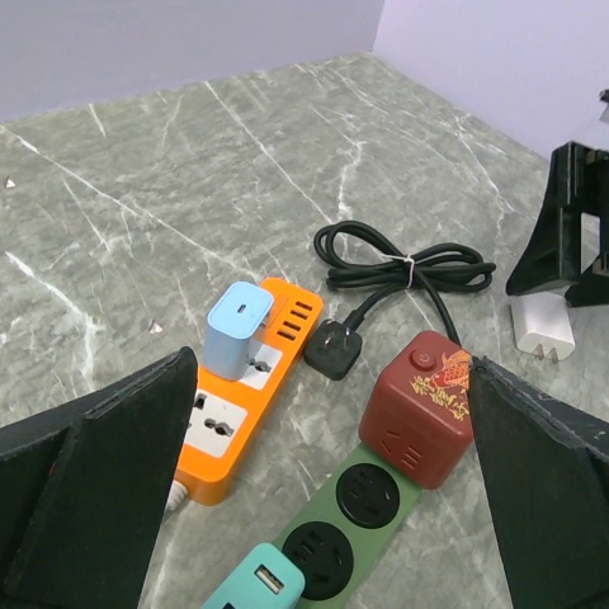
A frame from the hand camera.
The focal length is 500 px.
Relative to my fingertips, how far to the side is the orange power strip at 206,468, in inches? A rough figure will do. Format: JSON Count right as positive.
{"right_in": -3}
how much left or right till im lined up with the teal adapter at 265,582
(in inches) A rough figure will do. Format: JSON Count right as positive.
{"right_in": -1}
To center the gripper on the dark red cube adapter at 415,424, go left or right? Format: JSON
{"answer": "right"}
What distance separates the orange power strip at 206,468 from the camera, in inches? A rough figure will do. Format: JSON
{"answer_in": 10}
Is the green power strip at 369,542 to the gripper's left or to its right? Format: JSON
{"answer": "right"}
Let me know the depth of the teal adapter at 265,582. (in inches) A rough figure will do. Format: JSON
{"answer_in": 8}
